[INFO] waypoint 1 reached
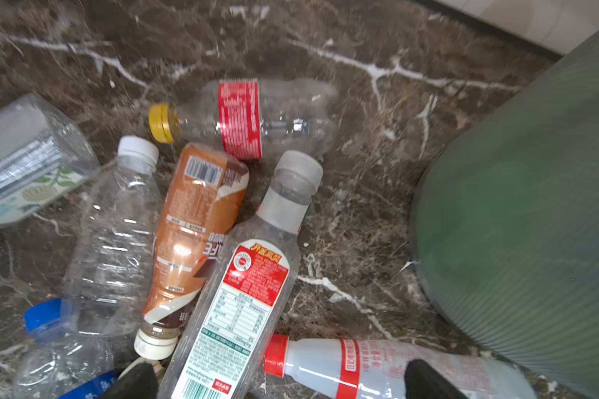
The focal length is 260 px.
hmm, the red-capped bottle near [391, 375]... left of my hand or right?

right

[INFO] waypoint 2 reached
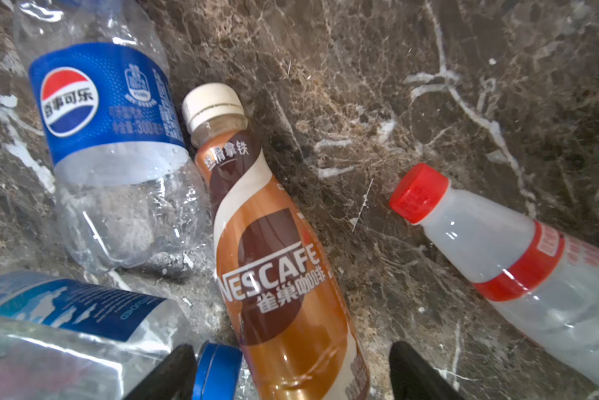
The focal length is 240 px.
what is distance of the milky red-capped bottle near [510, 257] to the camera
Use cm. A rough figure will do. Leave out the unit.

12

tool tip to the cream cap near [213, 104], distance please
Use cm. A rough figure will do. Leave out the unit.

12

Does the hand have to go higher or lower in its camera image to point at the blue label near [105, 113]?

up

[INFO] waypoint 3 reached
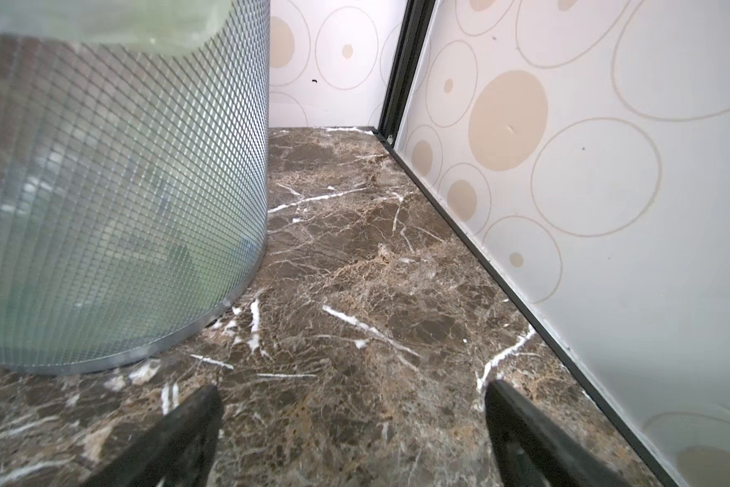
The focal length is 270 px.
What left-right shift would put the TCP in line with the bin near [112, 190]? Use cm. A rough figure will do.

left: 10

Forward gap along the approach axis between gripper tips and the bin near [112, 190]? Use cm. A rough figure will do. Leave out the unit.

5

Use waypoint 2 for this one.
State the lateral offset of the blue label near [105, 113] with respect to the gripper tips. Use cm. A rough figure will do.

left: 8

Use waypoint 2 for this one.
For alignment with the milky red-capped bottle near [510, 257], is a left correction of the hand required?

No

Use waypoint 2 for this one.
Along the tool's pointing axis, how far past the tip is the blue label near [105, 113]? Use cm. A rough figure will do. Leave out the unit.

5

